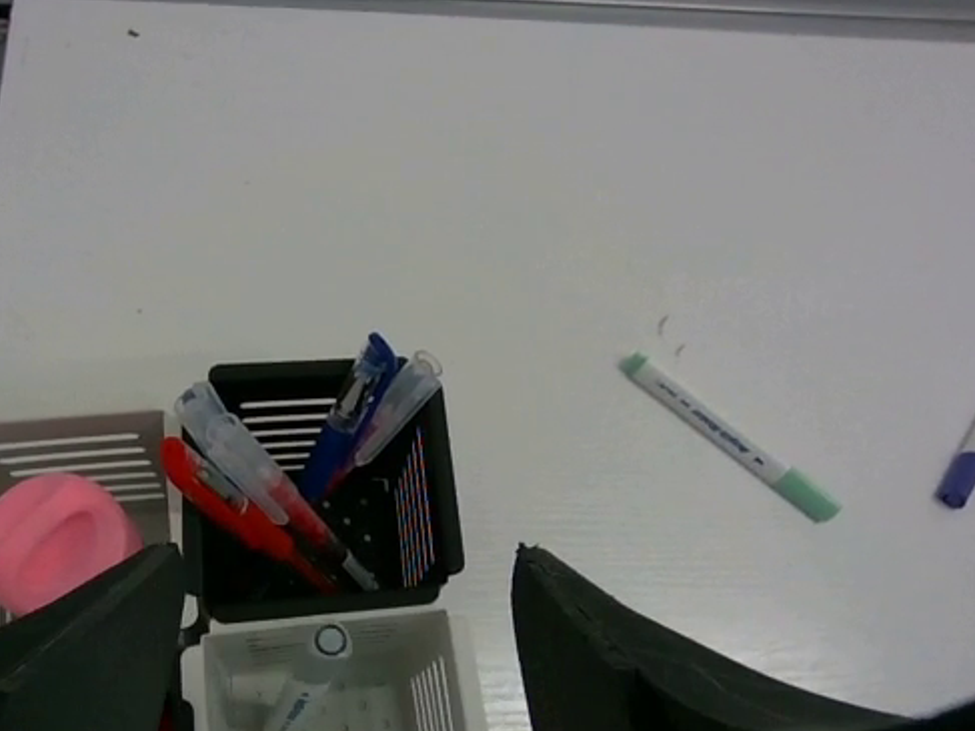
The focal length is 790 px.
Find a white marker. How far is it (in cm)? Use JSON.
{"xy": [765, 467], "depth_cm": 38.1}
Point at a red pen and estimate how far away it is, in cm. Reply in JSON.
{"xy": [189, 469], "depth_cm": 22.7}
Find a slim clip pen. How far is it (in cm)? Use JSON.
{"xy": [371, 377], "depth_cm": 25.5}
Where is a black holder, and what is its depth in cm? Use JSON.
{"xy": [423, 539], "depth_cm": 27.5}
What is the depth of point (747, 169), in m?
0.454
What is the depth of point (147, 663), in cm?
13.0
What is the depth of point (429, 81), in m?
0.454
